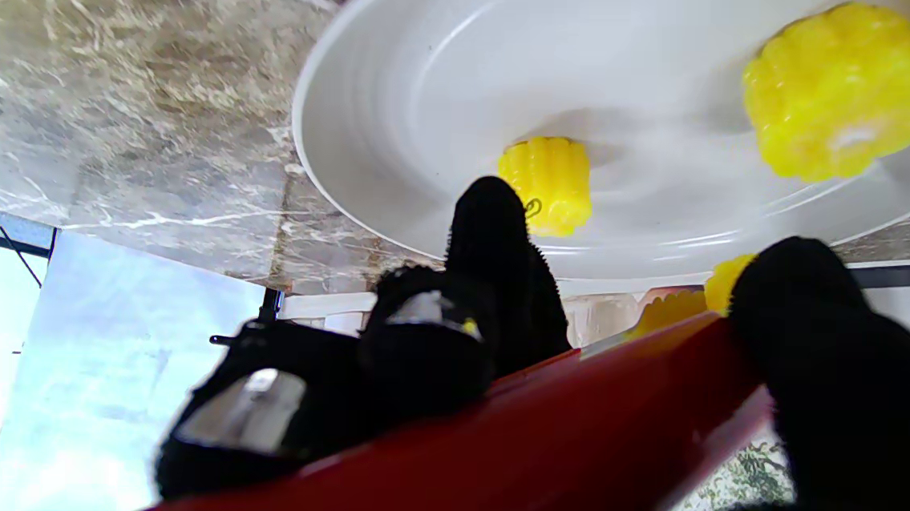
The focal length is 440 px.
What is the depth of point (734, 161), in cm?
20.4
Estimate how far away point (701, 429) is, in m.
0.071
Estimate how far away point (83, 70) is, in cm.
18.4
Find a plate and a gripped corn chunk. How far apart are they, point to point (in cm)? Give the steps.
Plate: at (440, 78), depth: about 16.7 cm
Gripped corn chunk: at (543, 165), depth: about 19.4 cm
Difference in the image plane: about 5.0 cm
Depth difference = 19.4 - 16.7 = 2.7 cm
Distance = sqrt(difference in the image plane^2 + depth difference^2) = sqrt(5.0^2 + 2.7^2) = 5.7 cm
